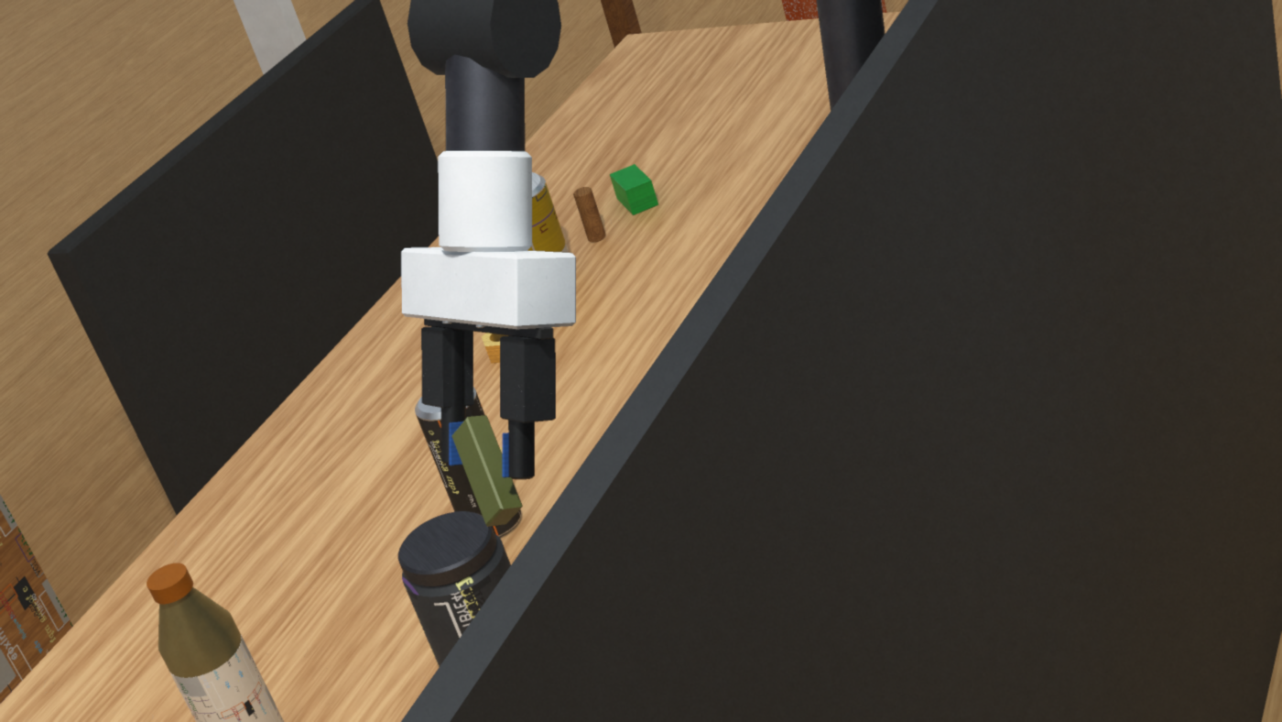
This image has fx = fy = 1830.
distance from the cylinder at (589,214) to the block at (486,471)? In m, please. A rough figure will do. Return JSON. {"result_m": 1.0}
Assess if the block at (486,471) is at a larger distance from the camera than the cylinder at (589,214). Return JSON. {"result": false}
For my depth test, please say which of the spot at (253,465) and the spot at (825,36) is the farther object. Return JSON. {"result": "spot at (253,465)"}
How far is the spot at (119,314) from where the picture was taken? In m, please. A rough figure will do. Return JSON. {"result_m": 2.6}
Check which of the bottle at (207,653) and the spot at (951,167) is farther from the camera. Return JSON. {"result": "bottle at (207,653)"}
